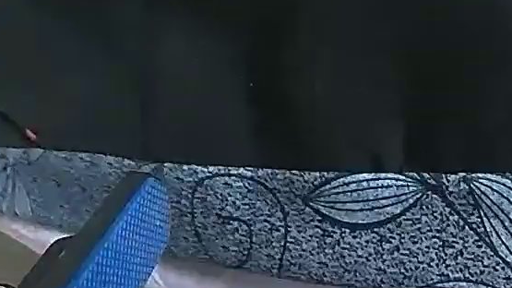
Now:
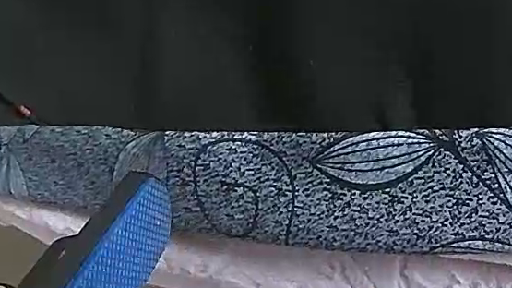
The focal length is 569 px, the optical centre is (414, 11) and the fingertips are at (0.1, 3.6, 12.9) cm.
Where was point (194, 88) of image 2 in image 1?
[193, 121]
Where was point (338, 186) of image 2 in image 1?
[328, 223]
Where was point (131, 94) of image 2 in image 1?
[133, 121]
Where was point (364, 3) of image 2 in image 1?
[360, 44]
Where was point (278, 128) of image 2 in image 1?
[272, 166]
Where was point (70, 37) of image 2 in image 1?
[75, 64]
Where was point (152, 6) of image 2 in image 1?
[153, 36]
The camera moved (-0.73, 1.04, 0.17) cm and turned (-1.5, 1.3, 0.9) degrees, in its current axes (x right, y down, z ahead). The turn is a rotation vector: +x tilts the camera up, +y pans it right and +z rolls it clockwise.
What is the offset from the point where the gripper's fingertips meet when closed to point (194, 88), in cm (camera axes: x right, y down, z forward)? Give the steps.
Same point in image 1: (193, 121)
Lens distortion: too large to triangulate
Depth ≈ 23.3 cm
Right of the camera ≈ -9.6 cm
Down from the camera ≈ 3.3 cm
Offset = (right, down, depth) - fingertips = (-9.6, 3.3, 23.3) - (0.1, 3.6, 12.9) = (-9.7, -0.3, 10.4) cm
Between the fingers? no
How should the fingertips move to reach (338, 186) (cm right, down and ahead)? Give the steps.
Same point in image 1: (328, 223)
Lens distortion: too large to triangulate
Depth ≈ 21.1 cm
Right of the camera ≈ -2.9 cm
Down from the camera ≈ 6.7 cm
Offset = (right, down, depth) - fingertips = (-2.9, 6.7, 21.1) - (0.1, 3.6, 12.9) = (-3.0, 3.1, 8.2) cm
Between the fingers? no
